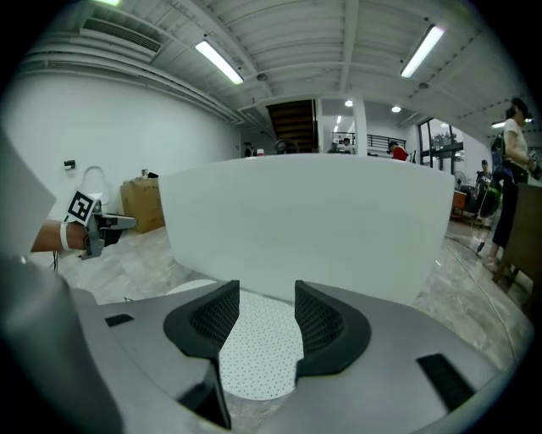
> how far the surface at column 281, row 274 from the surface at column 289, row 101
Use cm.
Approx. 376 centimeters
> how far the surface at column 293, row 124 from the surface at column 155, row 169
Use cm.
Approx. 379 centimeters
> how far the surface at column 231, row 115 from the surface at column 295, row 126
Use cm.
Approx. 190 centimeters
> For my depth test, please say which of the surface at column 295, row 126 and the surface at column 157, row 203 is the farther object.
The surface at column 295, row 126
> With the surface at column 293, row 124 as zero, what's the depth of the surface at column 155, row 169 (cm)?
Approx. -159 centimeters
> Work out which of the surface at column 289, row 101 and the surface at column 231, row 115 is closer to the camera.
The surface at column 289, row 101
